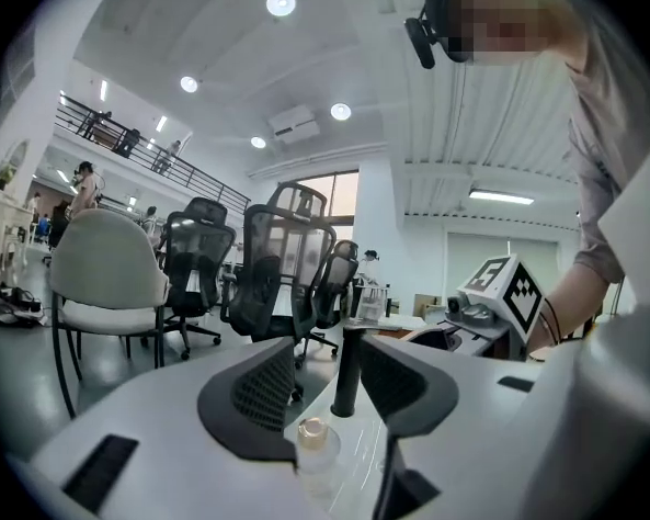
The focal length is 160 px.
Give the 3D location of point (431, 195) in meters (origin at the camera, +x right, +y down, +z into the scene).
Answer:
(2.103, -1.272, 2.825)

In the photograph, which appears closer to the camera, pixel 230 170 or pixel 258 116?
pixel 258 116

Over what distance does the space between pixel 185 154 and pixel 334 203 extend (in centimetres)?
525.7

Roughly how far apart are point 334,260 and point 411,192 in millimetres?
2534

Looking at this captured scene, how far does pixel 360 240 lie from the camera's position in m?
4.30

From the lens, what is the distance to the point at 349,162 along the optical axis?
4898 millimetres

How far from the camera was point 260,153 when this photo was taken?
5.44m

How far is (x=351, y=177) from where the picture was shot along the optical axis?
5.15m

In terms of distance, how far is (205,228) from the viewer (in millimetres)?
1027

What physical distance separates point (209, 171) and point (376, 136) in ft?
18.41

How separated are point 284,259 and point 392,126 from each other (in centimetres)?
176.5

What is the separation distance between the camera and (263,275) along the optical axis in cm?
82.9

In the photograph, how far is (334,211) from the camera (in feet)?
16.92

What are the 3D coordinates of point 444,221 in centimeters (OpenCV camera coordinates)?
(294.4, -95.9, 350.5)

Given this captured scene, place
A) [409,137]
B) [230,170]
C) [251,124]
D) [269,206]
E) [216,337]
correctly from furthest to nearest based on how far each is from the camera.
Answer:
[230,170] > [251,124] > [409,137] > [216,337] > [269,206]

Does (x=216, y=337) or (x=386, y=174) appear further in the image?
(x=386, y=174)

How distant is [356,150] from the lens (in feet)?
14.64
